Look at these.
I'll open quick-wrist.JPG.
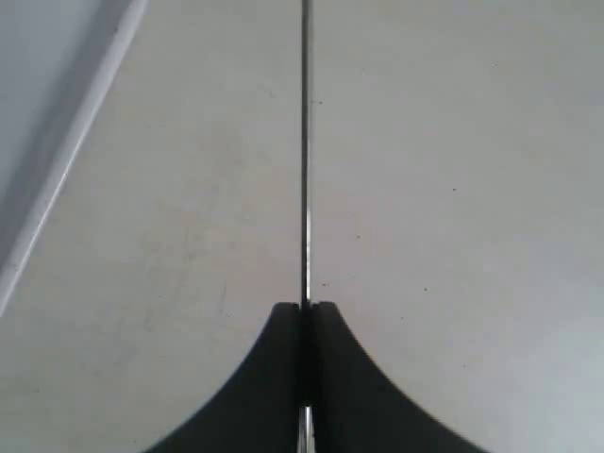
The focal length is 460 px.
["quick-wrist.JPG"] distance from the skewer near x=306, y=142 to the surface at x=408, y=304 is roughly 92 mm
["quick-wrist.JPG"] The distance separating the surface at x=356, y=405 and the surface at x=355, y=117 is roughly 167 mm.
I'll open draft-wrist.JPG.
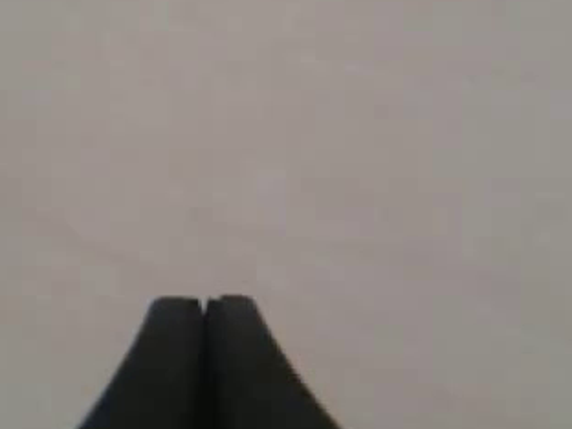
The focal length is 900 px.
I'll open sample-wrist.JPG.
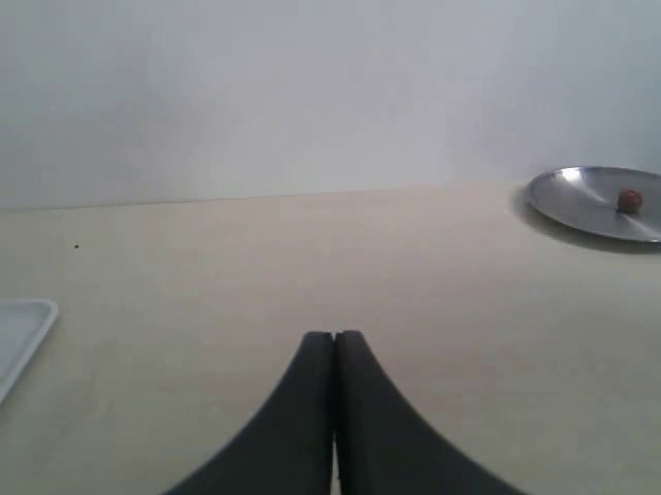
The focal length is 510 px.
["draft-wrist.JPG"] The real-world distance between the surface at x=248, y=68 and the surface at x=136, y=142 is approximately 38 mm.
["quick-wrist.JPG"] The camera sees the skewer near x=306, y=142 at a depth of 216 mm.
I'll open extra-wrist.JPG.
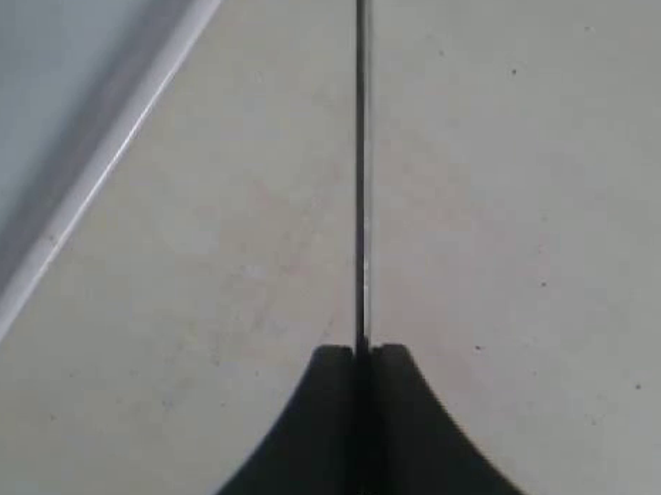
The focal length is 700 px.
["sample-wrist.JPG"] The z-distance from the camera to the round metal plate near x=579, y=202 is 600 mm.
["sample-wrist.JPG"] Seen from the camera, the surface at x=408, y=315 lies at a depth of 445 mm.
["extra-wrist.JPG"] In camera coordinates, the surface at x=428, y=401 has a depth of 97 mm.
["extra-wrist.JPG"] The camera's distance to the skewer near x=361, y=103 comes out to 212 mm.
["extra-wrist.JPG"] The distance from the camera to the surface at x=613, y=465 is 218 mm.
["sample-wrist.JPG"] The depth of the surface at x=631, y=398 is 354 mm.
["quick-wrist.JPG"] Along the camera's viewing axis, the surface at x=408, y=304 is 225 mm out.
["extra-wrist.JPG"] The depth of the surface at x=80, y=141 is 211 mm.
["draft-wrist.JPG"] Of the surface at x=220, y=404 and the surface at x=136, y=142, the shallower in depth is the surface at x=220, y=404.
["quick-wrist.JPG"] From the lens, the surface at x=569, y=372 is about 239 mm away.
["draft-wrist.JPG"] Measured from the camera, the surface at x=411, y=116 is 239 mm away.
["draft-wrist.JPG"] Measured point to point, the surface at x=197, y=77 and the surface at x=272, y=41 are 23 mm apart.
